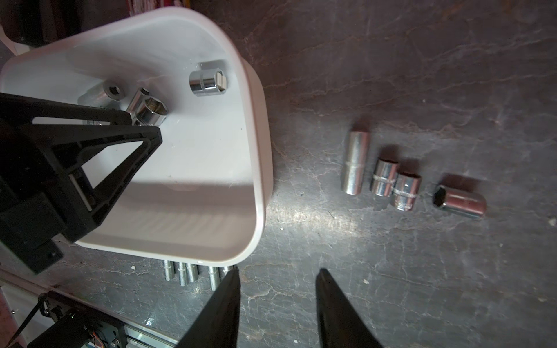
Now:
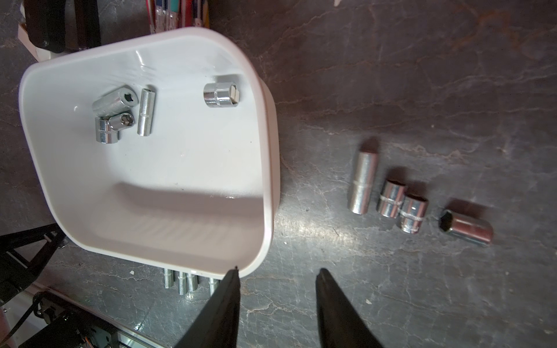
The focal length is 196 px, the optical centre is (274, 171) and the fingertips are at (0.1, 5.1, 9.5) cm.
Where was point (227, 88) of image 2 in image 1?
[213, 75]
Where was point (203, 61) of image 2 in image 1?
[186, 46]
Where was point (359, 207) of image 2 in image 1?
[352, 188]
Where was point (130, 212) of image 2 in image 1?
[126, 208]
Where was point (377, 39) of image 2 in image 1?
[364, 12]
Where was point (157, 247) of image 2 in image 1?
[155, 240]
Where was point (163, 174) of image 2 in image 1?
[156, 167]
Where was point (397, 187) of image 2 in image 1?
[390, 165]
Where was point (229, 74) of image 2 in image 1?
[214, 60]
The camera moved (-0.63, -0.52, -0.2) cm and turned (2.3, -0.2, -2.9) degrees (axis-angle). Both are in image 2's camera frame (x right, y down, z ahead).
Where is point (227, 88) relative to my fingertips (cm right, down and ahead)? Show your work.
Match in image 1: (213, 75)
Lens distortion: small
Corrected for the turn = (213, 75) rotated by (-2.3, 0.2, 2.9) degrees = (220, 82)
Parallax in x = 220 - 227 = -7 px, too small to triangulate
Depth: about 17.1 cm
Right of the camera: about -4.1 cm
Down from the camera: about -6.8 cm
Offset = (right, down, depth) - fingertips = (-4.1, -6.8, 17.1) - (0.1, 5.1, 9.5) = (-4.2, -11.9, 7.6) cm
Between the fingers? no
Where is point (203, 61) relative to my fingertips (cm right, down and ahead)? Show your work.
Match in image 1: (186, 46)
Lens distortion: small
Corrected for the turn = (186, 46) rotated by (-2.3, 0.2, 2.9) degrees = (195, 53)
Parallax in x = 195 - 203 = -8 px, too small to triangulate
Depth: about 15.3 cm
Right of the camera: about -5.6 cm
Down from the camera: about -8.0 cm
Offset = (right, down, depth) - fingertips = (-5.6, -8.0, 15.3) - (0.1, 5.1, 9.5) = (-5.7, -13.1, 5.8) cm
Between the fingers? no
